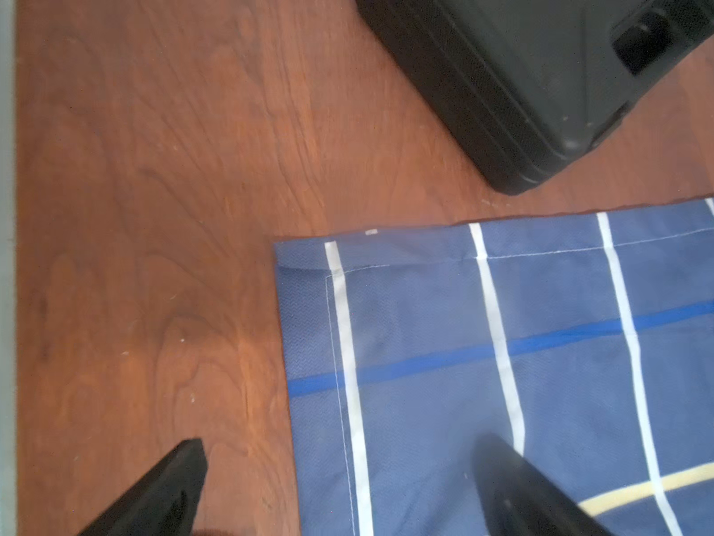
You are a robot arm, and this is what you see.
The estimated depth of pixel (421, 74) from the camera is 22 centimetres.
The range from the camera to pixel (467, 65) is 18 centimetres.
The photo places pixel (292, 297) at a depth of 20 centimetres.
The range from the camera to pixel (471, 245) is 22 centimetres.
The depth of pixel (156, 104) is 20 centimetres.
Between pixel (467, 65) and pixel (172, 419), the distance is 27 centimetres.
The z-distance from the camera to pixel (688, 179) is 27 centimetres.
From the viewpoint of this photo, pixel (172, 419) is 17 centimetres away.
